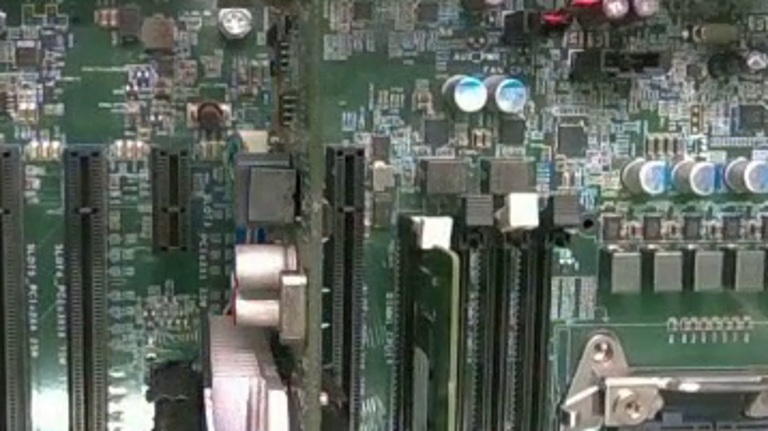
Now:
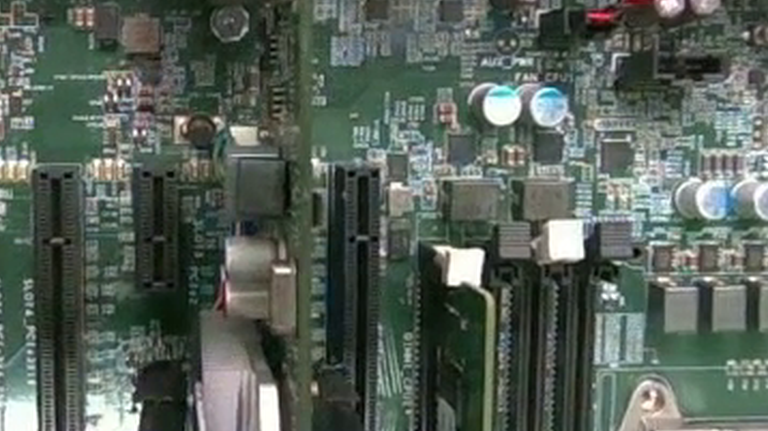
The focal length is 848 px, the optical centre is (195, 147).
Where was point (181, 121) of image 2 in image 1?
[192, 107]
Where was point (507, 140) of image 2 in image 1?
[476, 125]
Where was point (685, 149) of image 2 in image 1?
[632, 132]
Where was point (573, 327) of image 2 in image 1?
[533, 287]
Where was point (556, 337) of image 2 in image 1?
[518, 297]
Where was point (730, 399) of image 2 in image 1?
[670, 351]
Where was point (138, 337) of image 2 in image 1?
[154, 296]
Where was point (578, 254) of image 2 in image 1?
[533, 221]
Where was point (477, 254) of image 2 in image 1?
[447, 221]
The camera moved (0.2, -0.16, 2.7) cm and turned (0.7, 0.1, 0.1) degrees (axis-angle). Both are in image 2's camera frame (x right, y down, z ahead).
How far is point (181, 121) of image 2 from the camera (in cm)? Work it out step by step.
Match in image 1: (192, 107)
Lens distortion: small
Without the rotation = (192, 107) rotated by (-0.7, -0.1, -0.1) degrees = (190, 117)
Parallax in x = 190 - 181 = 9 px, too small to triangulate
Depth by eye ≈ 17.7 cm
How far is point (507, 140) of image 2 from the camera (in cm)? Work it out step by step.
Match in image 1: (476, 125)
Lens distortion: small
Without the rotation = (476, 125) rotated by (-0.7, -0.1, -0.1) degrees = (474, 135)
Parallax in x = 474 - 507 = -33 px
Pixels from centre = 474 - 195 = 279 px
Depth = (focal length × move right - pixels from centre × move ahead) / parallax = (848 × 0.2 - 279 × 2.7) / (-33) = (169.6 - 753.3) / (-33) = -583.7 / (-33) = 17.7 cm
